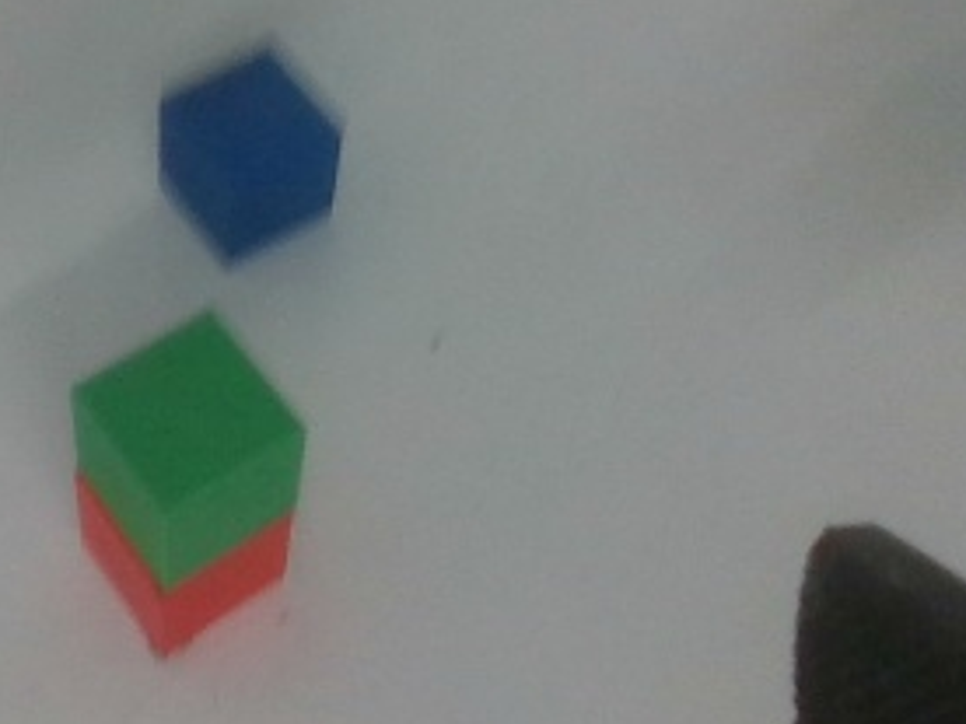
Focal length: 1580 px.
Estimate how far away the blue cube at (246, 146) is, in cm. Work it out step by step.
Actual size ≈ 6.6 cm
Endpoints: (211, 75), (289, 232)
Apparent size = √((289 - 211)² + (232 - 75)²) = 175 px
Distance from the camera = focal length × actual size / apparent size = 1580 × 6.6 / 175 = 59.6 cm
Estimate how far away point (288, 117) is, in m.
0.577
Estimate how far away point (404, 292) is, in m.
0.595
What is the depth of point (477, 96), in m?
0.648
